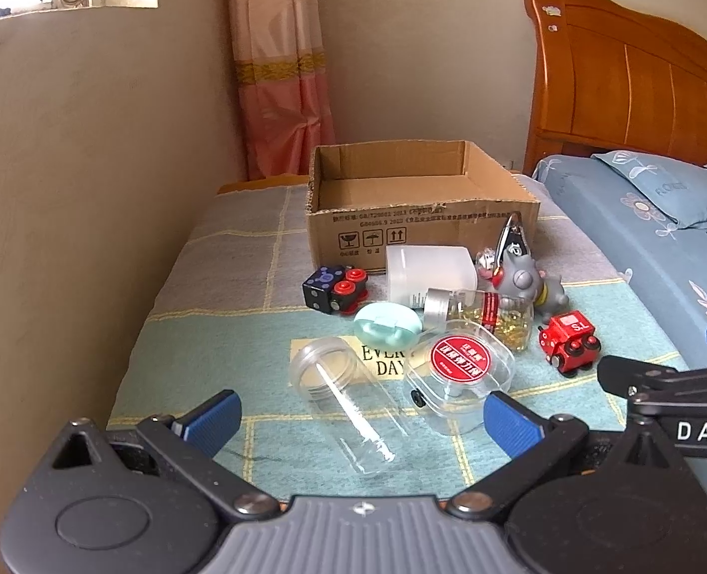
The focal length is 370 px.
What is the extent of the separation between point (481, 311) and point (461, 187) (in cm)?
31.5

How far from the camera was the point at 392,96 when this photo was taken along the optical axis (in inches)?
44.34

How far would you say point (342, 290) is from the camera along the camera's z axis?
0.338m

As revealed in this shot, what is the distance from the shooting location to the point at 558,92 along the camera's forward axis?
922 mm

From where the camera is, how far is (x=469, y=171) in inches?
22.30

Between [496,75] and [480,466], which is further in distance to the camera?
[496,75]

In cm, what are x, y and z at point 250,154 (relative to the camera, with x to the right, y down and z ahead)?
(-28.6, -37.0, 96.2)

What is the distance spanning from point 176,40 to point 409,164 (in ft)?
1.552

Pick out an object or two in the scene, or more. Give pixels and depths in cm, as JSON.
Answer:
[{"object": "red toy train", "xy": [570, 343], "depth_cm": 27.1}, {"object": "white container", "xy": [430, 273], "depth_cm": 33.2}, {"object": "mint case", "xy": [388, 328], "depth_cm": 30.7}, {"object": "grey figurine", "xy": [528, 280], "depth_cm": 30.4}, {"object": "empty cardboard box", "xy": [418, 210], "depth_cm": 35.6}, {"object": "capsule bottle", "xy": [488, 315], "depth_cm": 28.5}]

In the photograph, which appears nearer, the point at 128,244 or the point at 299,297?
the point at 299,297

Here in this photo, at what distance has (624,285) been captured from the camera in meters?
0.366

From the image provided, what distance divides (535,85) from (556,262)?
0.919 meters

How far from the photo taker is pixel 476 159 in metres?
0.529

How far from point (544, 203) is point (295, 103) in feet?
2.072

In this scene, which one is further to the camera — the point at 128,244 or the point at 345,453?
the point at 128,244

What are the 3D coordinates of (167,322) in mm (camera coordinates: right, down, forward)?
(-193, 35, 351)

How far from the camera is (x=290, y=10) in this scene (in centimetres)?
66.7

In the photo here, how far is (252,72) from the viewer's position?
30.19 inches
